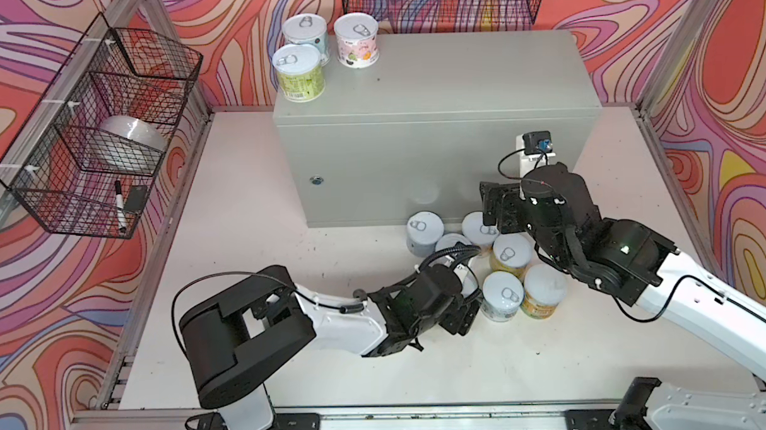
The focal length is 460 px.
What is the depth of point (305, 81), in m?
0.726
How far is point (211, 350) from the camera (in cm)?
45.6
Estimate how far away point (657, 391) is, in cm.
65.6
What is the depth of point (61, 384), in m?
0.747
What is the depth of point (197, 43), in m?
1.115
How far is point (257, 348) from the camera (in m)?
0.453
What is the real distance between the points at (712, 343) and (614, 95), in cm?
92.7
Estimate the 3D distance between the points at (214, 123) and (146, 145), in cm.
50.6
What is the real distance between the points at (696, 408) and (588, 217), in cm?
29.5
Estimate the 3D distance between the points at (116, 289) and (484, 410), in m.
0.718
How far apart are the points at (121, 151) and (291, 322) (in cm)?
45.5
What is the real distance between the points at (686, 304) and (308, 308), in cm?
38.9
